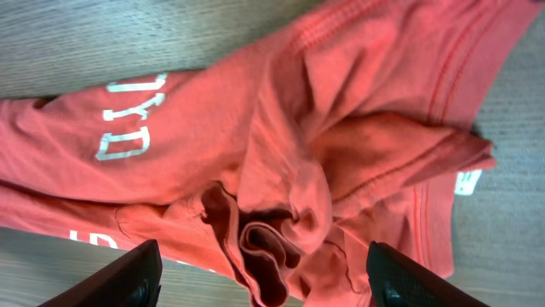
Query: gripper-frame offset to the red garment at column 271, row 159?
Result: Right 0.0 cm; up 0.6 cm; forward 6.3 cm
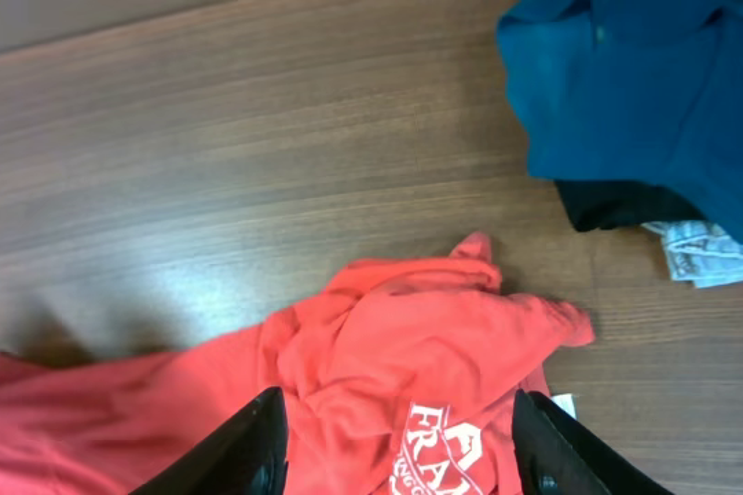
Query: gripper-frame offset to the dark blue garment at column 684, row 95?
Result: Right 16.7 cm; up 4.3 cm; forward 21.5 cm
